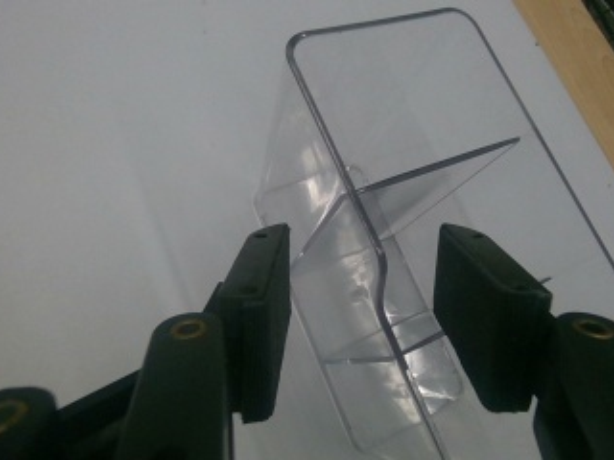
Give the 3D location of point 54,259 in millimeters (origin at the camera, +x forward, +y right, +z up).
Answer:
(173, -103, -12)

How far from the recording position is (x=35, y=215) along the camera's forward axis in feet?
0.577

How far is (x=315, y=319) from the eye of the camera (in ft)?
0.607

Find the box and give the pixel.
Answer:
[363,115]

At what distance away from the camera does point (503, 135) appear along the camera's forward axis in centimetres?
13.0

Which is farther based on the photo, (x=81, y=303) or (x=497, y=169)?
(x=81, y=303)

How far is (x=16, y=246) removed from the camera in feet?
0.560

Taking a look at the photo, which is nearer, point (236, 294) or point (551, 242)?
point (236, 294)

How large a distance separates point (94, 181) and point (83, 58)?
65mm

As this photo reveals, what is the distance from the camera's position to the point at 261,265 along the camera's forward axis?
0.256ft

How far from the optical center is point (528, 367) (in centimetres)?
7.3

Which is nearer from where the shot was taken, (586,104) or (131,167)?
(131,167)

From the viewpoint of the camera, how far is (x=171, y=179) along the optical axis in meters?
0.194

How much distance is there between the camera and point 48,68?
0.645 feet

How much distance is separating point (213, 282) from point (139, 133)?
0.080 meters

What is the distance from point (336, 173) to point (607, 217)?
0.236 meters

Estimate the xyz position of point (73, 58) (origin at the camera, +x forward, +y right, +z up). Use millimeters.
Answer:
(201, -111, 82)

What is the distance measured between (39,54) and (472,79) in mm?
194
